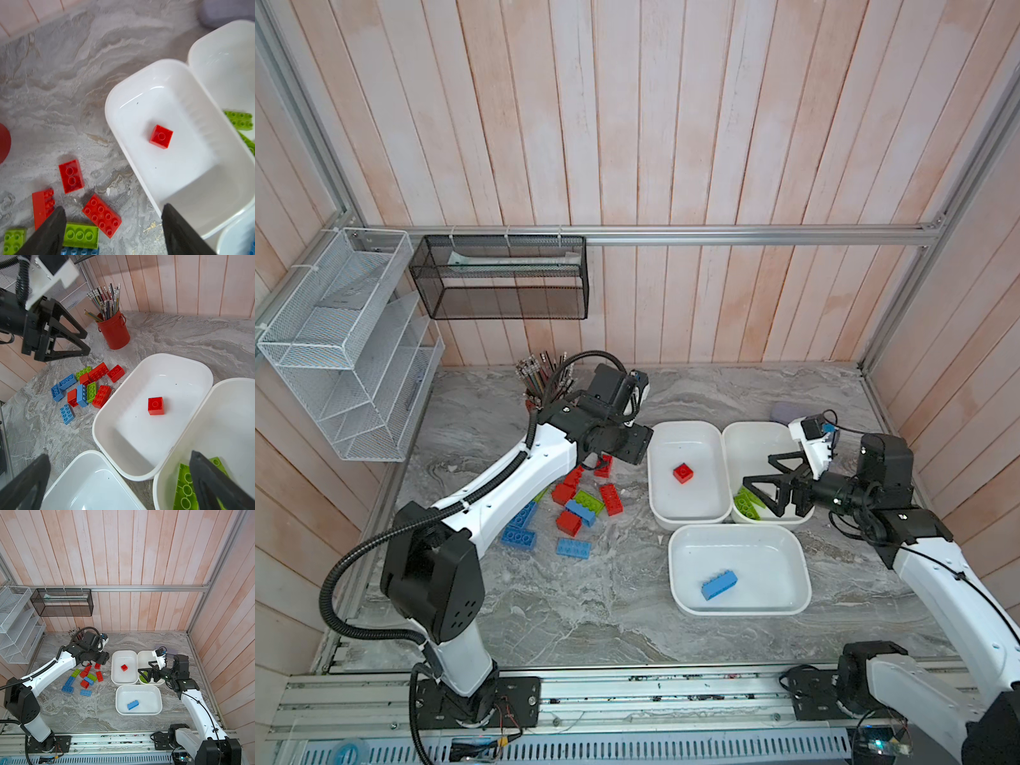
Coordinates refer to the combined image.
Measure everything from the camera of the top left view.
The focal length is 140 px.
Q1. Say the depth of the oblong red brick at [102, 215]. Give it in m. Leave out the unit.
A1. 0.241

